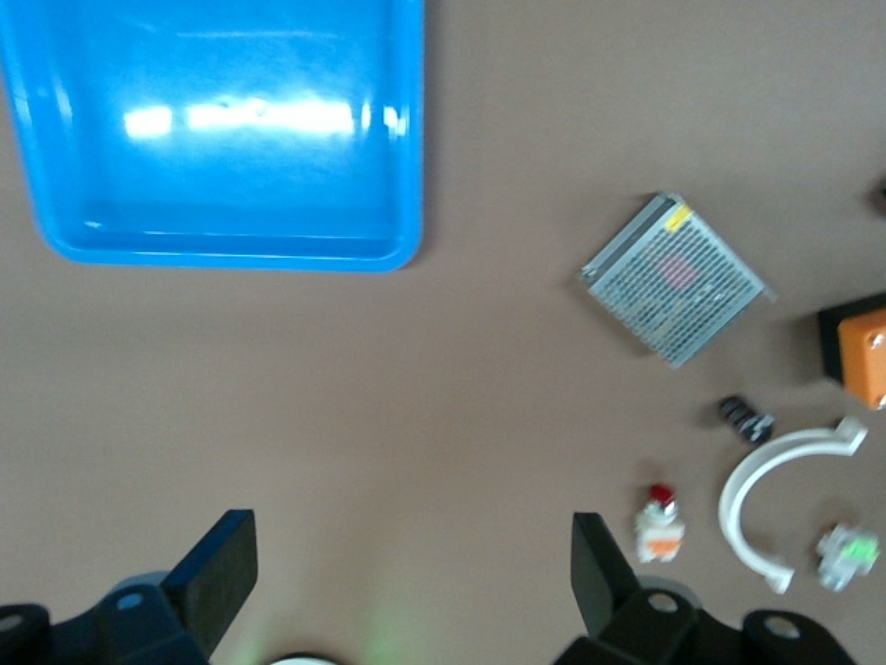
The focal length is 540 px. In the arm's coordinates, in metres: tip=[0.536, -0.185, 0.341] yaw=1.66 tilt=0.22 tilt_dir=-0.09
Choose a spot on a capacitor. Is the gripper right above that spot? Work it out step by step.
Capacitor: at (755, 426)
Where the gripper would land: (450, 293)
Error right in the picture ≈ 0.271 m
Error up in the picture ≈ -0.115 m
Picture right, in the arm's axes = (cos(yaw), sin(yaw)) = (cos(1.66), sin(1.66)) = (-0.089, 0.996)
Picture up, in the arm's axes = (-sin(yaw), cos(yaw)) = (-0.996, -0.089)
Move = error right × picture right + error up × picture up = 0.271 × (-0.089, 0.996) + (-0.115) × (-0.996, -0.089) = (0.090, 0.280) m
New position = tip + move = (0.536, -0.185) + (0.090, 0.280) = (0.626, 0.095) m
Distance to move = √(0.090² + 0.280²) = 0.294 m
Lined up (within 0.02 m)? 0.294 ≥ 0.02, so no
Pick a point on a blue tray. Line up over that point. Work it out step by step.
Blue tray: at (198, 132)
Where the gripper would land: (450, 293)
Error right in the picture ≈ -0.212 m
Error up in the picture ≈ 0.144 m
Picture right, in the arm's axes = (cos(yaw), sin(yaw)) = (cos(1.66), sin(1.66)) = (-0.089, 0.996)
Picture up, in the arm's axes = (-sin(yaw), cos(yaw)) = (-0.996, -0.089)
Move = error right × picture right + error up × picture up = -0.212 × (-0.089, 0.996) + 0.144 × (-0.996, -0.089) = (-0.125, -0.224) m
New position = tip + move = (0.536, -0.185) + (-0.125, -0.224) = (0.411, -0.409) m
Distance to move = √((-0.125)² + (-0.224)²) = 0.257 m
Lined up to begin with (within 0.02 m)? 0.257 ≥ 0.02, so no
